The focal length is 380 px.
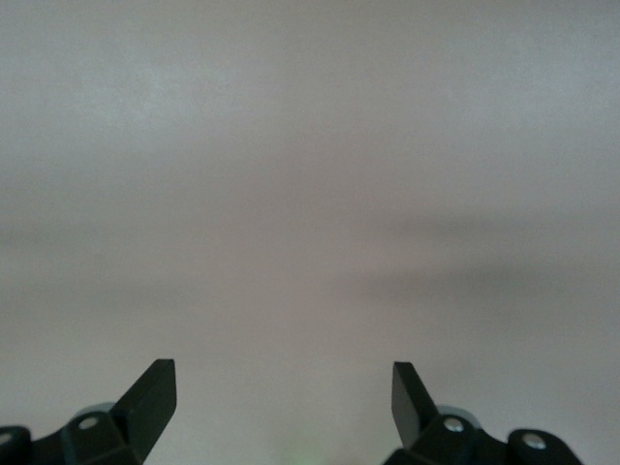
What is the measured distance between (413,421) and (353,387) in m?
0.492

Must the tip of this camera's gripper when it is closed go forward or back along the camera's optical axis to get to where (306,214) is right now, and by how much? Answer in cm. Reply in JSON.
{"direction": "forward", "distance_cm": 34.9}

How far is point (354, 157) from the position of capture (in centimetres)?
49.4

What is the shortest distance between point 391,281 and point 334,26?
0.342 metres

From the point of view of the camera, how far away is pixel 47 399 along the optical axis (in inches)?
23.02

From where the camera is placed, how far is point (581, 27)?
1.488 feet

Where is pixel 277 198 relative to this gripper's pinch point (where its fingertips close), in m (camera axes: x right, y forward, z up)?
(-0.036, 0.344, 0.108)

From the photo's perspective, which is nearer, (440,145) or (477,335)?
(440,145)

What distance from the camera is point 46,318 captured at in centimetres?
55.2

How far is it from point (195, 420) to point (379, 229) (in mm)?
420

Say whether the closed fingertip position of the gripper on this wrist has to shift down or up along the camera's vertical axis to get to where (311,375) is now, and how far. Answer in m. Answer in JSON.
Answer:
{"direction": "down", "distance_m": 0.156}

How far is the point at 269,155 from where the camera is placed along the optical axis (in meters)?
0.495

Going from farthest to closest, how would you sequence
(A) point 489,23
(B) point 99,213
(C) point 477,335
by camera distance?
1. (C) point 477,335
2. (B) point 99,213
3. (A) point 489,23

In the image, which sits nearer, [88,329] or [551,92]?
[551,92]

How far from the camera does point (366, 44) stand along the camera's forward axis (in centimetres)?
46.0

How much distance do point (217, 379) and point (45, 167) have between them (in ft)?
1.270

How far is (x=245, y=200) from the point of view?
50.9cm

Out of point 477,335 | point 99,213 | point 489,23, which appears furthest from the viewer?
point 477,335

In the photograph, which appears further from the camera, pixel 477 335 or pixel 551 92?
pixel 477 335

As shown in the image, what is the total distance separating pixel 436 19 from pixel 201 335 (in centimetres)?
53.0

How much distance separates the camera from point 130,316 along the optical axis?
21.69 inches

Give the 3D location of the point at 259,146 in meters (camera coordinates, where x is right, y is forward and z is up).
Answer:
(-0.070, 0.492, 0.114)

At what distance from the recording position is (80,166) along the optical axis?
499 mm

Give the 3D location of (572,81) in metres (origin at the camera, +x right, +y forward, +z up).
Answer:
(0.327, 0.468, 0.192)

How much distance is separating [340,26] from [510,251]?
1.229 feet

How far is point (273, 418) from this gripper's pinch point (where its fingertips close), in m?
0.488

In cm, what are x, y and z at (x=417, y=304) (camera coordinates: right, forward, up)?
(15.1, 54.2, -10.2)
